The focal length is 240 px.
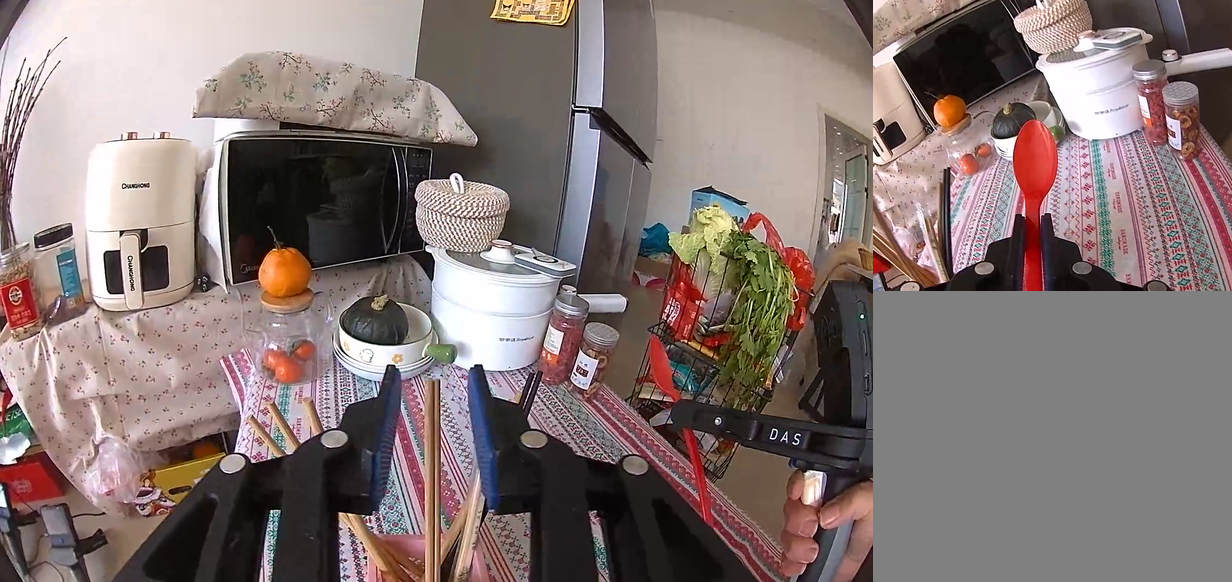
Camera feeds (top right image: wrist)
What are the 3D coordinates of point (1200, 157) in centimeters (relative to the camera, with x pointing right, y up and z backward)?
(25.0, -1.5, -34.8)

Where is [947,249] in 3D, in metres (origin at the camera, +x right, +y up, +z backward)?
(-0.101, -0.100, -0.202)

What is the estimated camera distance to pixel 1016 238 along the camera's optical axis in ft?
0.302

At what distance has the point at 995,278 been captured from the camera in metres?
0.067

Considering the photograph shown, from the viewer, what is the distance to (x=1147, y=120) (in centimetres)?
39.1

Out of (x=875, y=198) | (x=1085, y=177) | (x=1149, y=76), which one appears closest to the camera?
(x=1149, y=76)

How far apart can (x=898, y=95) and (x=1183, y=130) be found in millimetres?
734

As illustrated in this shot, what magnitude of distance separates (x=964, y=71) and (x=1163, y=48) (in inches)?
21.08

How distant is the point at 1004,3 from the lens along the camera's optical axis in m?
0.563

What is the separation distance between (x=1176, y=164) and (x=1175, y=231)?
131mm

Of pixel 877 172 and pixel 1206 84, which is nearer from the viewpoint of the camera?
pixel 1206 84

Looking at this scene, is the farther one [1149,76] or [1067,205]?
[1067,205]

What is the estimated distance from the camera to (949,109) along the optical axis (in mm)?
506

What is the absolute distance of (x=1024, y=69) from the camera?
0.673 m

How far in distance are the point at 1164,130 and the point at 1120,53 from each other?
5.90 inches

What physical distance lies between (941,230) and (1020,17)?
0.448 meters

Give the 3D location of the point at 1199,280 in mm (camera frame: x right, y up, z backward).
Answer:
(170, -146, -201)

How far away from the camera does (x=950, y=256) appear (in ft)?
0.671

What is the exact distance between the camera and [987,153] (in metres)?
0.601

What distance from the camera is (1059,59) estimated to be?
0.441 m

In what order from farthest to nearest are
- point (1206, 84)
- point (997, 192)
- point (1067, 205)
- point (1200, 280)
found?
point (1206, 84) > point (997, 192) > point (1067, 205) > point (1200, 280)

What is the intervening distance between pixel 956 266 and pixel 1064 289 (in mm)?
363

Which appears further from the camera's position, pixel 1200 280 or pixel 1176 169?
pixel 1176 169
